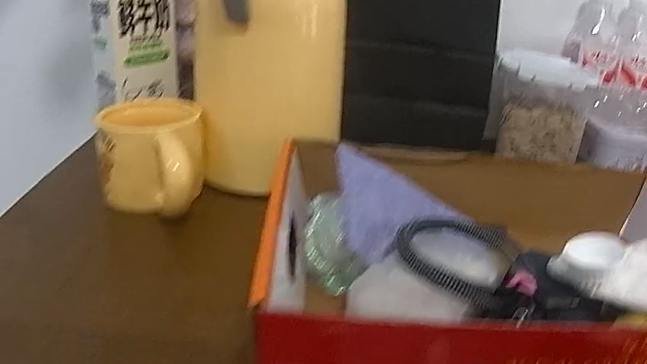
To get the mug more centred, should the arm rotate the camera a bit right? no
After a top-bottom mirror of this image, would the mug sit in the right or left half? left
